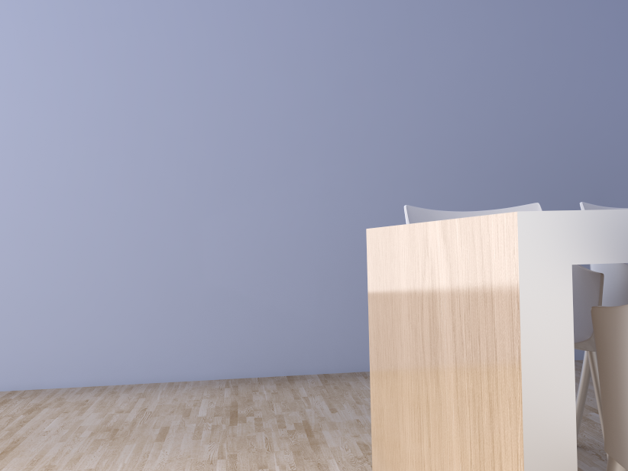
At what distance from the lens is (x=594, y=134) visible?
3685mm

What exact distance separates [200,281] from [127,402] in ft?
2.32

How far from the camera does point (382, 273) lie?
162cm

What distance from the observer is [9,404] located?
306 cm

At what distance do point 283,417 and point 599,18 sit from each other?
9.05 ft

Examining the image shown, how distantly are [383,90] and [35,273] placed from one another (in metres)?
1.98

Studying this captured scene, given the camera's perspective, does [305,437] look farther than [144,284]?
No

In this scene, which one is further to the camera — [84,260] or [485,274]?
[84,260]

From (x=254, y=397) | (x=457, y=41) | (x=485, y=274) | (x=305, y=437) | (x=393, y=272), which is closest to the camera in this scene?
(x=485, y=274)

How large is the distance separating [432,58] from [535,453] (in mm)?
3050

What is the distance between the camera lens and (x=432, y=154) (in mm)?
3583

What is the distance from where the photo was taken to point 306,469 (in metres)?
2.04

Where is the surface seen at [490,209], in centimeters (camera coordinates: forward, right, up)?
(361, 95, 14)

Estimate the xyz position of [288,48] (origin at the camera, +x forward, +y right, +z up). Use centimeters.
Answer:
(351, -13, 96)

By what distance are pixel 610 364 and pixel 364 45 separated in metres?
2.89

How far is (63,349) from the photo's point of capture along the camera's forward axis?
3372mm

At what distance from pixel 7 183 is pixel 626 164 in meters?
3.24

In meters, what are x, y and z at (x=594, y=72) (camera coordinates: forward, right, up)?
(3.69, 1.55, 0.90)

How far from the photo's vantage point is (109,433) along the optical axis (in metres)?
2.52

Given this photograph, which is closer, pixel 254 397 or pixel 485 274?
pixel 485 274

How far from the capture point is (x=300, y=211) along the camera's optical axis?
351cm

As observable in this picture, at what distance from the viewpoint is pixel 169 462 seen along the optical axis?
2.16m

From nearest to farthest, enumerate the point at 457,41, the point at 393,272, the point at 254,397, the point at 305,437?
the point at 393,272 < the point at 305,437 < the point at 254,397 < the point at 457,41
